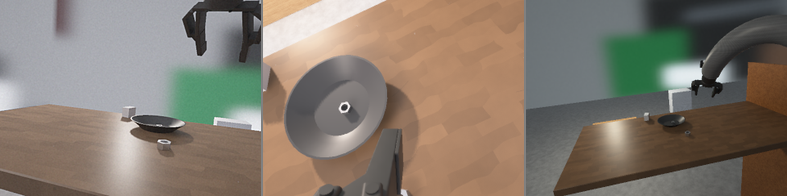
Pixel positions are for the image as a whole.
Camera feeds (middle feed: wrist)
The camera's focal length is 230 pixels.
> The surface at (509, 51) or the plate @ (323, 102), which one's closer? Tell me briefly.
I'd say the surface at (509, 51).
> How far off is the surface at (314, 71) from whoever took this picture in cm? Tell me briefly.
38.5 cm.
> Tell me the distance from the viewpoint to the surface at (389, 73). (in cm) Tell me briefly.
Around 37.2 cm.
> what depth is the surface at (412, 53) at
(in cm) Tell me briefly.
Roughly 37.2 cm from the viewpoint.
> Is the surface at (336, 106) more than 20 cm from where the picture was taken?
Yes.
